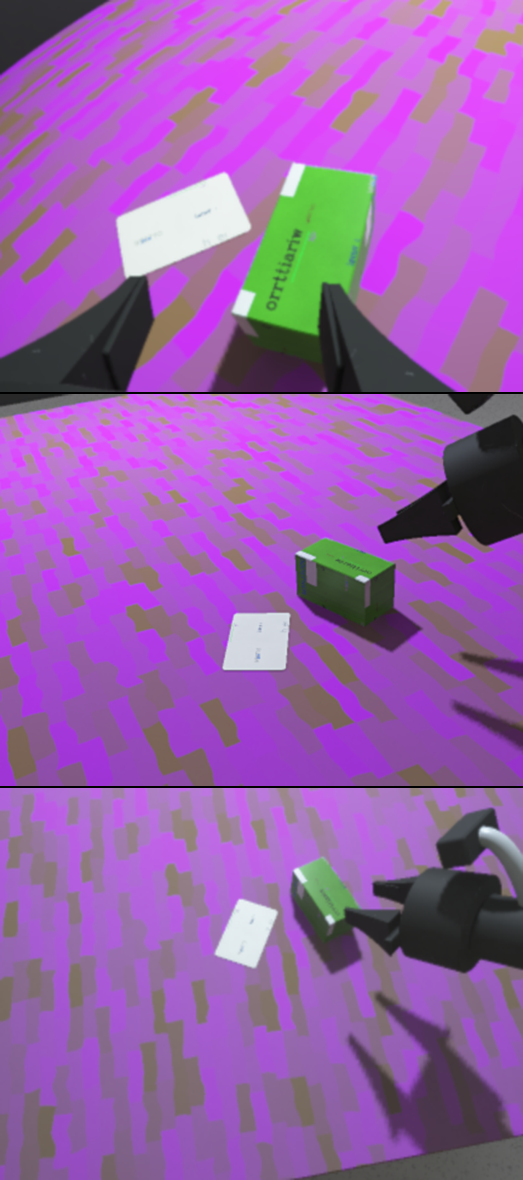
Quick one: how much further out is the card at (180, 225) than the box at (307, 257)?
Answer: I'd say 8.5 cm.
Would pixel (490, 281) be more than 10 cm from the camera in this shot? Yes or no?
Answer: Yes
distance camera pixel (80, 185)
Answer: Depth: 29.7 cm.
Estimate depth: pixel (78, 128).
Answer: Roughly 35.0 cm.
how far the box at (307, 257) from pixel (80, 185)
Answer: That's roughly 21.5 cm.
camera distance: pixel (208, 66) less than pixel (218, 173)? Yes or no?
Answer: No
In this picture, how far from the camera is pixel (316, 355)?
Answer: 17.1 cm or so.
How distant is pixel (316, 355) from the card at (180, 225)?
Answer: They're about 12.5 cm apart.
